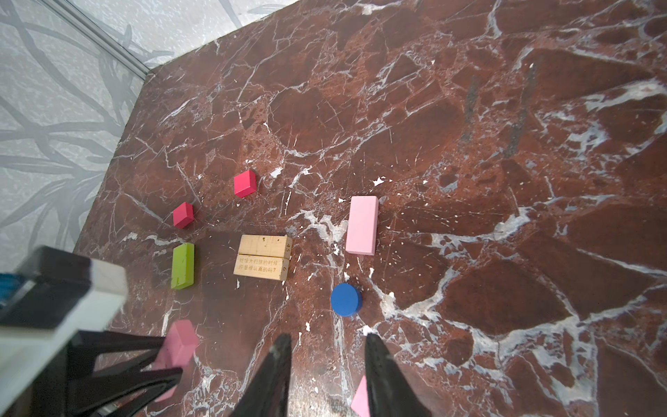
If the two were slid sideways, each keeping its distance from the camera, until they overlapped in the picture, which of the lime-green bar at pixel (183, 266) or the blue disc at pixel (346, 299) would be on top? The blue disc
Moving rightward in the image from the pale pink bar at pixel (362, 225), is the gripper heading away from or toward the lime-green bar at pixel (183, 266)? Away from
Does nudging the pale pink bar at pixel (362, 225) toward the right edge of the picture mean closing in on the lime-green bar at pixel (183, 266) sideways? No
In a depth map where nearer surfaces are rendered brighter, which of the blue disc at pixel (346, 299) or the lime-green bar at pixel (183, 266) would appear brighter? The blue disc
